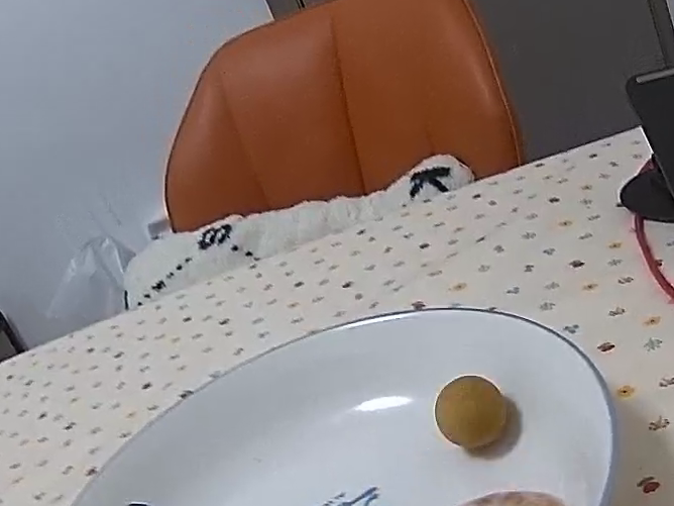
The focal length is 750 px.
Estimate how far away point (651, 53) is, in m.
1.60
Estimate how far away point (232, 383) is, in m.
0.34
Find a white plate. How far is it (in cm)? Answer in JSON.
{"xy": [327, 423], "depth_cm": 31.9}
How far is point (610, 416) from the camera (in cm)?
20.9
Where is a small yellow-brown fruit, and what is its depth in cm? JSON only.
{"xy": [472, 409], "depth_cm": 25.8}
